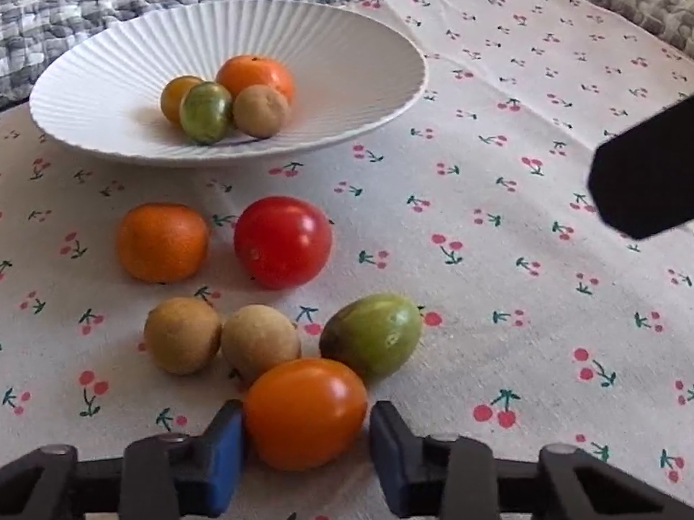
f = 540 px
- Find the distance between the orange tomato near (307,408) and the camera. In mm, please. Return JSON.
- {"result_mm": 146}
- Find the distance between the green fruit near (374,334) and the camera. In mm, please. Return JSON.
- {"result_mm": 170}
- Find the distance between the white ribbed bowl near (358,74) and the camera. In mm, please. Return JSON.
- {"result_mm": 292}
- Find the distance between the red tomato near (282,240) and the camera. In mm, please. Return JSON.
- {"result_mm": 198}
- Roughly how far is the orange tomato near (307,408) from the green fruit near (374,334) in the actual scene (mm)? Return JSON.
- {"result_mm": 37}
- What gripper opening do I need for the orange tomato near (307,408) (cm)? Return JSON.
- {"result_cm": 3.6}
